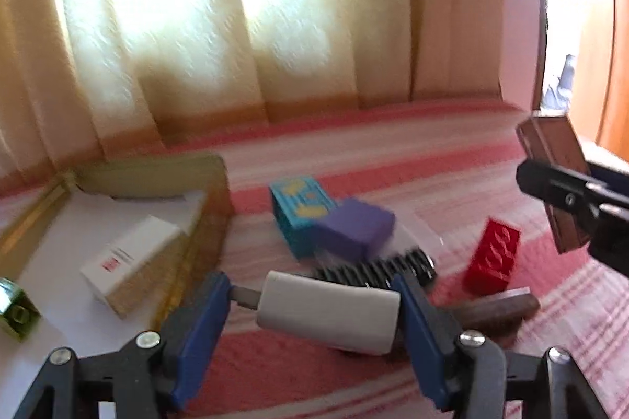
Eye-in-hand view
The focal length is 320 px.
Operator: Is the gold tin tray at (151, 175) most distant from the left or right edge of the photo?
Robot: right
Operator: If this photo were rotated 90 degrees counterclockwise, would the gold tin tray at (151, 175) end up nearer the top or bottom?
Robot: bottom
